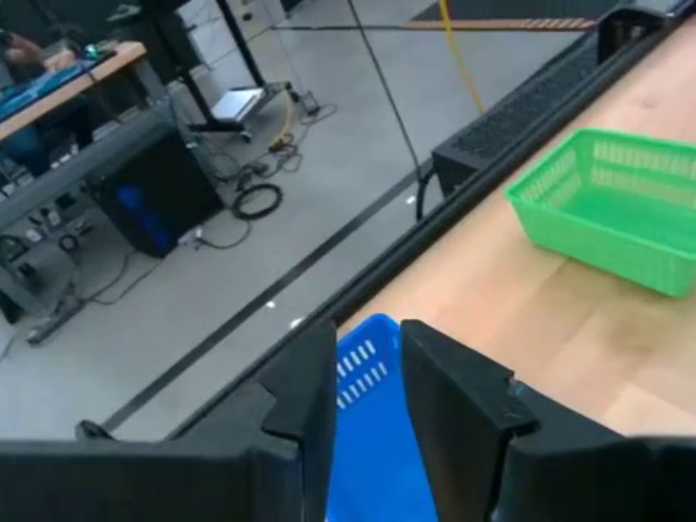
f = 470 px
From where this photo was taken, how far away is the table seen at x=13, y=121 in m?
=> 1.92
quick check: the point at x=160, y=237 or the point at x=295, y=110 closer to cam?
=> point at x=160, y=237
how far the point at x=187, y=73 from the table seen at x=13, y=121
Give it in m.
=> 1.21
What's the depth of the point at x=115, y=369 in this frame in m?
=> 1.82
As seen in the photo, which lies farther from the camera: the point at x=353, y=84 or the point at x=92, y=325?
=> point at x=353, y=84
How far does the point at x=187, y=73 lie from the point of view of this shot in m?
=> 2.90
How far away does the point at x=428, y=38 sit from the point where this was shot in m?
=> 3.24
